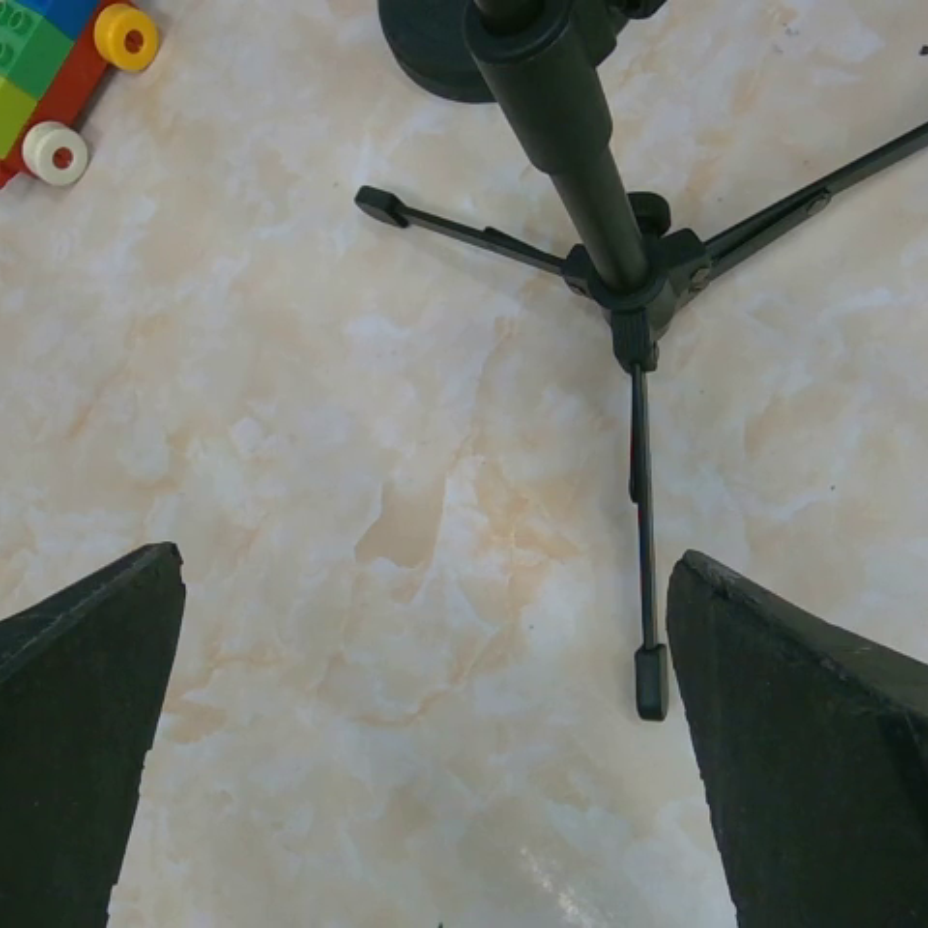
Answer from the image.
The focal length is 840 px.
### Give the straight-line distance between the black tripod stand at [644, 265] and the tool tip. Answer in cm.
12.4 centimeters

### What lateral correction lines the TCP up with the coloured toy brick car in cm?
16.6 centimeters to the left

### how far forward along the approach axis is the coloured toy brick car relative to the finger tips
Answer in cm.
30.7 centimeters

